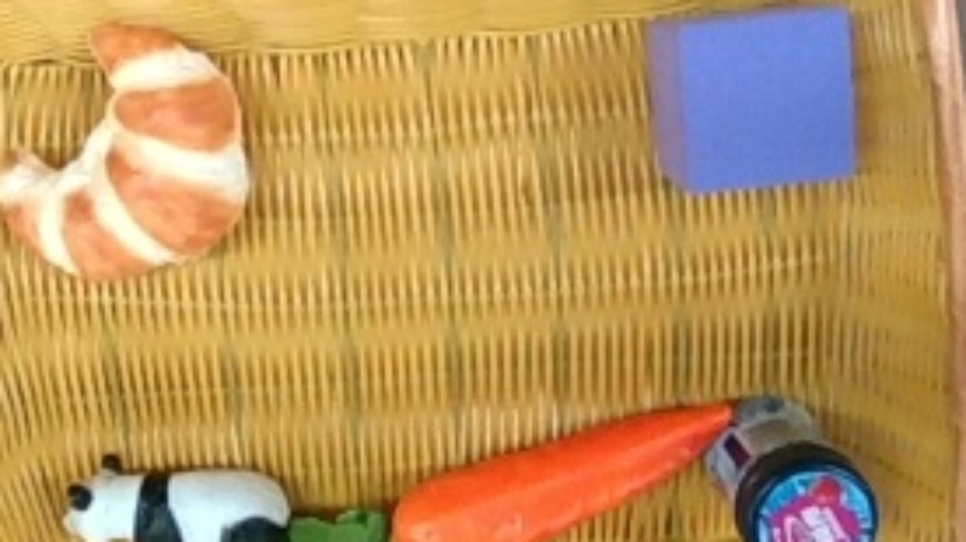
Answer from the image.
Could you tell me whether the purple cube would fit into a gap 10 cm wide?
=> Yes
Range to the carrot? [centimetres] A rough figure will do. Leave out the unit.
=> 53
